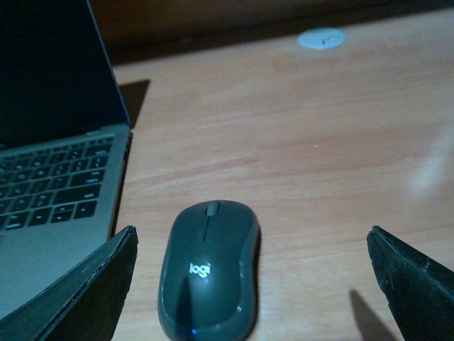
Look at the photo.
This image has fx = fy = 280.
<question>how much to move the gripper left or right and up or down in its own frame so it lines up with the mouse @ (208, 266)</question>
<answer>1.9 centimeters left, 6.0 centimeters down</answer>
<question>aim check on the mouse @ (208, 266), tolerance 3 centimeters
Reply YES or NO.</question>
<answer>NO</answer>
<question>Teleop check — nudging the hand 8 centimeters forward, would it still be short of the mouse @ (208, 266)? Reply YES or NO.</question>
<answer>NO</answer>
